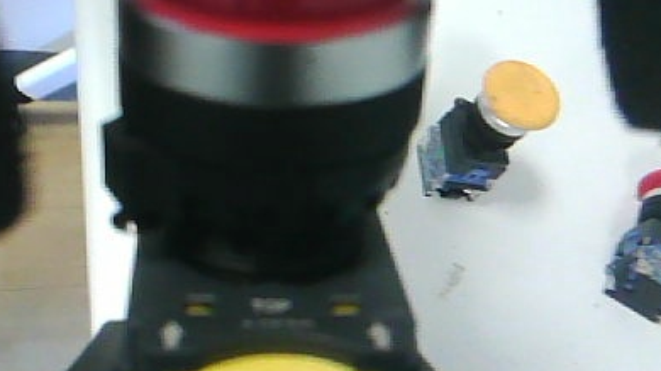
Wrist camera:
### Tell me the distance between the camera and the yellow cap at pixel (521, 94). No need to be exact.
about 15 in

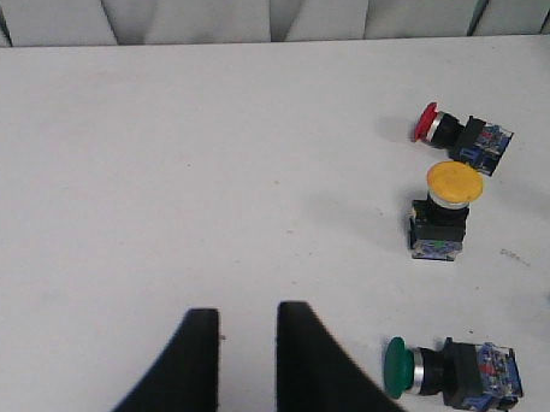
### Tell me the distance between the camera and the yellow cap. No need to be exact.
about 16 in

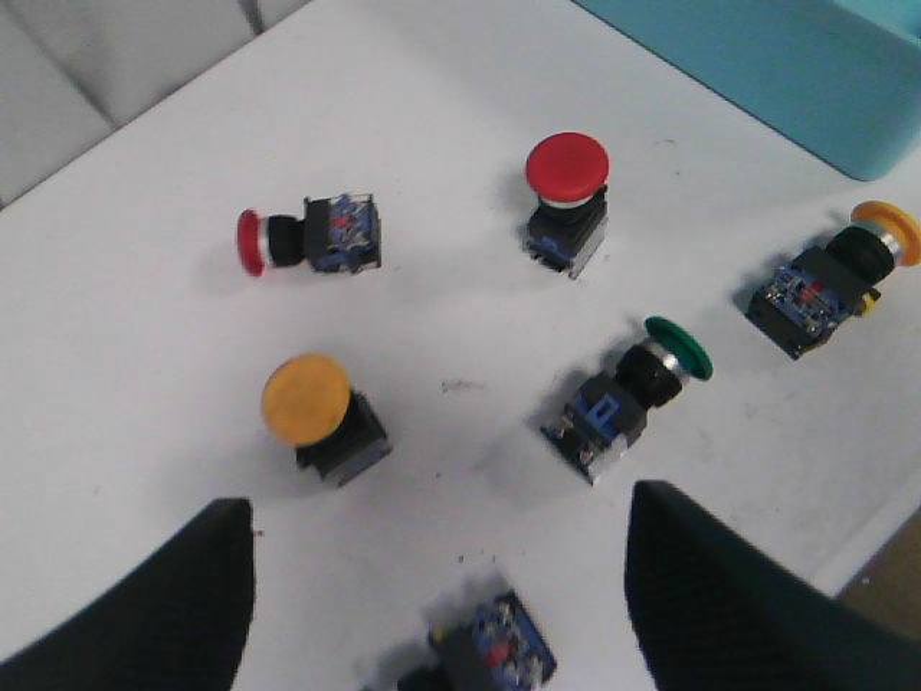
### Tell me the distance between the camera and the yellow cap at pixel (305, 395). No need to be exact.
about 11 in

